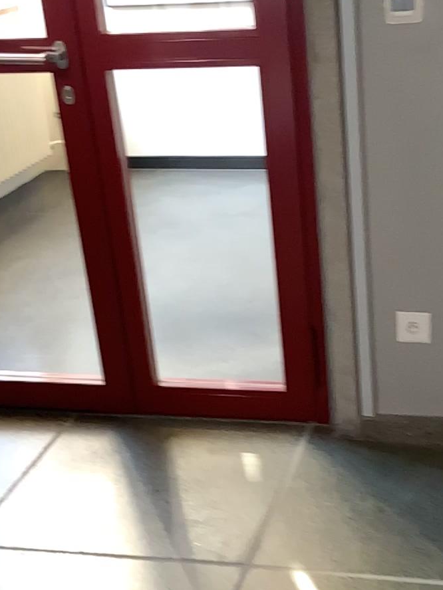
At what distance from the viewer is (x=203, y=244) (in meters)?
4.60

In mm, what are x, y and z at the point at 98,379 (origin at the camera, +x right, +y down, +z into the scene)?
(-373, 258, 3264)

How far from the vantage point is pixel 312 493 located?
268 cm

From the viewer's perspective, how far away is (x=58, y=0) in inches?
108

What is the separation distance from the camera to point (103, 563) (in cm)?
250

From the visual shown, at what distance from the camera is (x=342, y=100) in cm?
258

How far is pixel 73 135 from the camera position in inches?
114

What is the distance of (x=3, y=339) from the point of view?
3.75 m

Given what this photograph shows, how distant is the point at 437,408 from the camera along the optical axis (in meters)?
2.83

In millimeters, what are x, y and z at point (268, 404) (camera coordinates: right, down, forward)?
(131, 310, 2999)

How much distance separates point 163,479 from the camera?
2.84 m

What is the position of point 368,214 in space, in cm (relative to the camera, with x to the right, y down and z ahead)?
(37, -20, 268)
